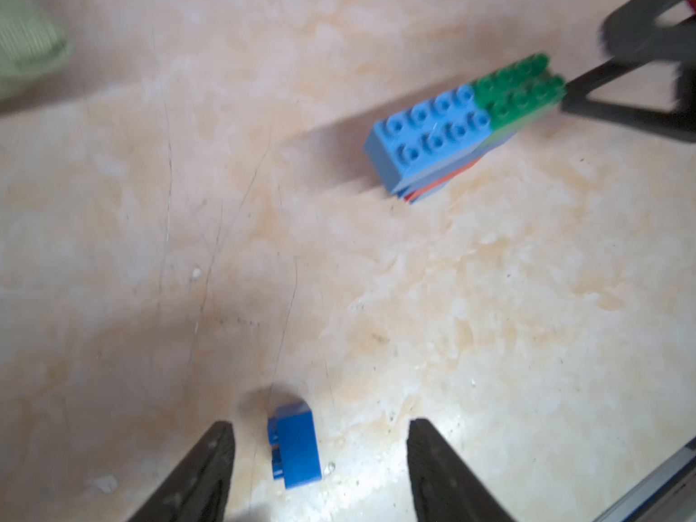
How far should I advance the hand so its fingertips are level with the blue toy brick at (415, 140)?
about 11 centimetres
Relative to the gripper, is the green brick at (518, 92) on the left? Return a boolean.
false
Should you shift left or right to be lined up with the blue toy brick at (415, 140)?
right
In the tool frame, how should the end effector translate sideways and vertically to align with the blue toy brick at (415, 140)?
5 centimetres to the right and 7 centimetres up
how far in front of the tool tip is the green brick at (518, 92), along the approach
about 14 centimetres
